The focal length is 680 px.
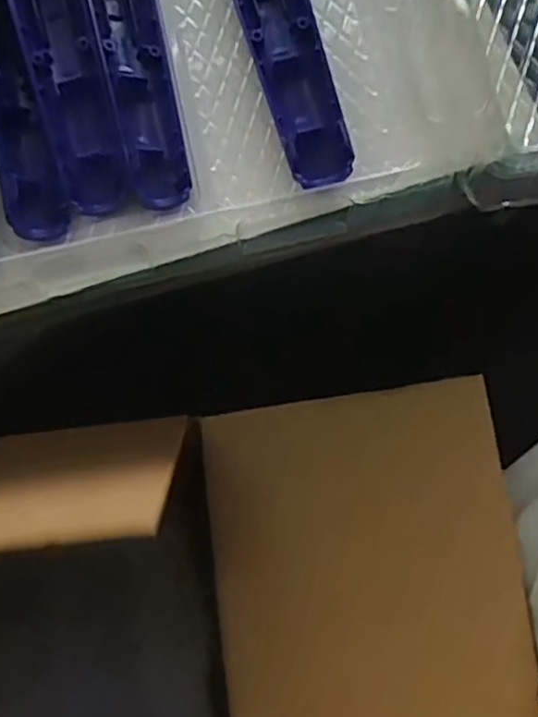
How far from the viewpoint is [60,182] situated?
340 mm

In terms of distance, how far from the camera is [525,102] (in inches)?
14.02

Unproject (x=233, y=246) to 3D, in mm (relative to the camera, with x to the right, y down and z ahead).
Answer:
(-18, -55, 341)

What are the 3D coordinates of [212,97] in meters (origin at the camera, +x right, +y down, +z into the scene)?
(-0.031, -0.139, 0.371)

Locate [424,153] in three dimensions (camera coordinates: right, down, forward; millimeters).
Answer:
(77, -101, 348)

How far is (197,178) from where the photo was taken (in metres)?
0.350

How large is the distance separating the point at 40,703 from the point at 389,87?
57.6cm

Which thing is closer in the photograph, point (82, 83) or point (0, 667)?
point (82, 83)

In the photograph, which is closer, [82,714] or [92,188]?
[92,188]

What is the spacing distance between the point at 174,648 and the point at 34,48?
0.524 m

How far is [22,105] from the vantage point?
0.351 m

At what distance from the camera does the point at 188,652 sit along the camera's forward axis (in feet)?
2.090

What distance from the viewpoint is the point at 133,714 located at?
604mm

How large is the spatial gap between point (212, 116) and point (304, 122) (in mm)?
51

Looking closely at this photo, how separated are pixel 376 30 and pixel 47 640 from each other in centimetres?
56.9

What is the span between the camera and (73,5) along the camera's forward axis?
35.9cm

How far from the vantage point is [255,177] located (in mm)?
356

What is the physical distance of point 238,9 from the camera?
0.365 metres

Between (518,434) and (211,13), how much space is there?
1.047ft

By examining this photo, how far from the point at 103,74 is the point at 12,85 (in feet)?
0.156
